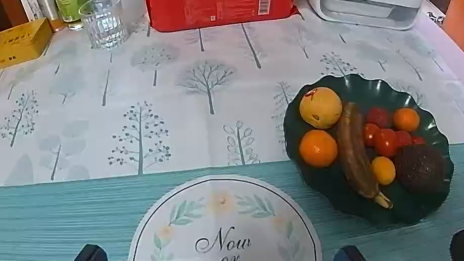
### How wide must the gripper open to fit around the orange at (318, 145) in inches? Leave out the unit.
1.8

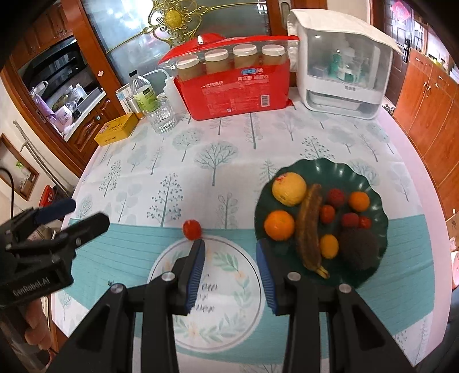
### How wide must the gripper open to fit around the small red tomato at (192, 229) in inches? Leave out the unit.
1.3

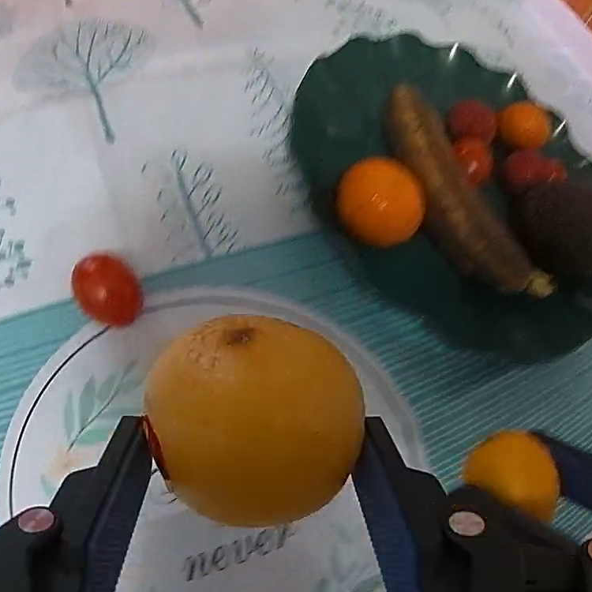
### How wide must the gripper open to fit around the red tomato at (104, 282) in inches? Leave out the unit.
1.4

